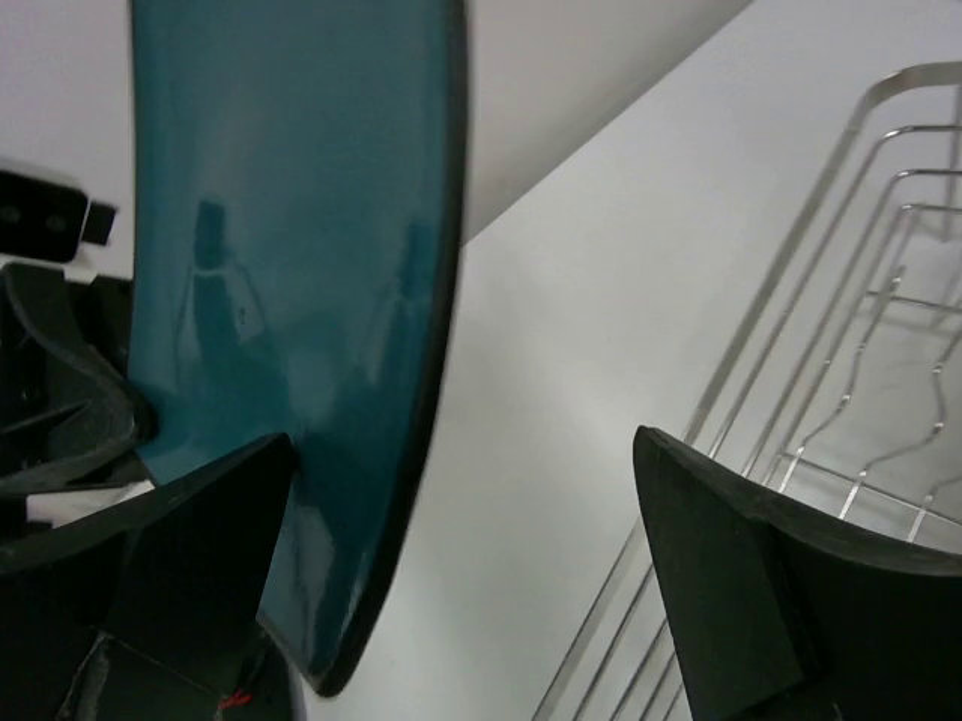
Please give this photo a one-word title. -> Dishware
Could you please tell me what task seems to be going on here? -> Placing dishware in a rack
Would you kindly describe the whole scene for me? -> A glossy teal plate with a dark rim is held up on the left, next to black gripper parts. A metal wire rack stands on a white surface to the right, and another black gripper finger reaches in from the lower right.
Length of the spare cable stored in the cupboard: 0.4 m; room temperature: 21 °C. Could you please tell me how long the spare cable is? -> 0.4 m
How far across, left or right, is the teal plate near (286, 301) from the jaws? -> 42 millimetres to the left
